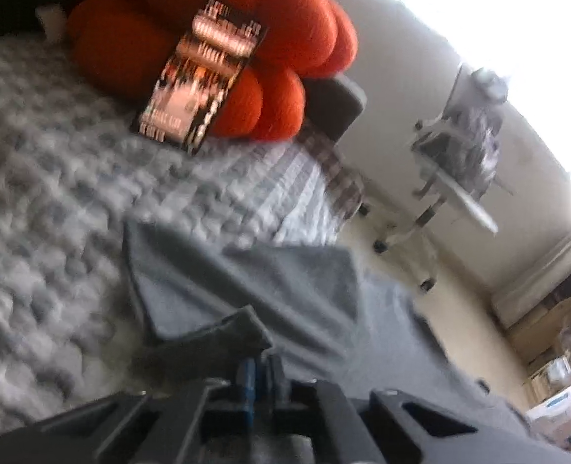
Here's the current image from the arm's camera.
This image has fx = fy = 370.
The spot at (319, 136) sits 69.5 cm from the camera.
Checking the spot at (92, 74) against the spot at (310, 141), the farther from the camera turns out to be the spot at (310, 141).
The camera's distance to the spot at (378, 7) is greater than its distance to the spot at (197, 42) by 156.2 cm.
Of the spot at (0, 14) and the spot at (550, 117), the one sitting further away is the spot at (550, 117).
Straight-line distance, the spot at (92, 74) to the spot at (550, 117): 266.4 cm.
